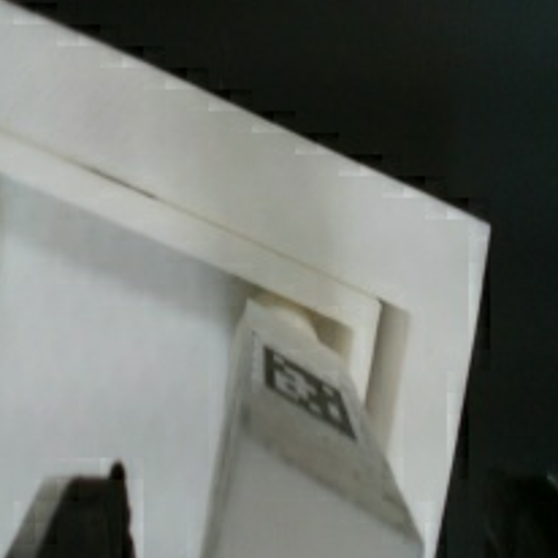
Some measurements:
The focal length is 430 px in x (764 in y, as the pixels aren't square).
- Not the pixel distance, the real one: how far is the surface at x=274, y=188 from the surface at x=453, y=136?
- Roughly 2.8 in.
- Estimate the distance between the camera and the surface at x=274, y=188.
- Its depth is about 4.9 in.
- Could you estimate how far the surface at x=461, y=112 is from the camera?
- The depth is 6.0 in.
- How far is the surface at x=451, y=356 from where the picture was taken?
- Approximately 5.1 in.
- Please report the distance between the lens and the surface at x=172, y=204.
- I'd estimate 4.8 in.
